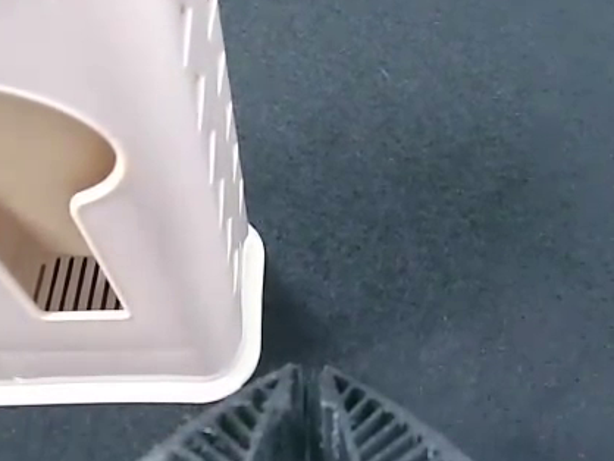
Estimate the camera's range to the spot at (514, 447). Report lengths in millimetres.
188mm
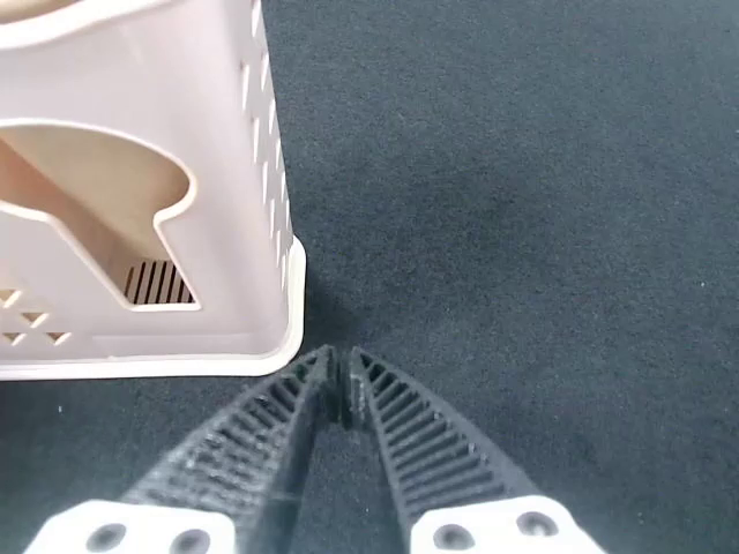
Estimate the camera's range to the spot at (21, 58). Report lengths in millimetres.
83mm
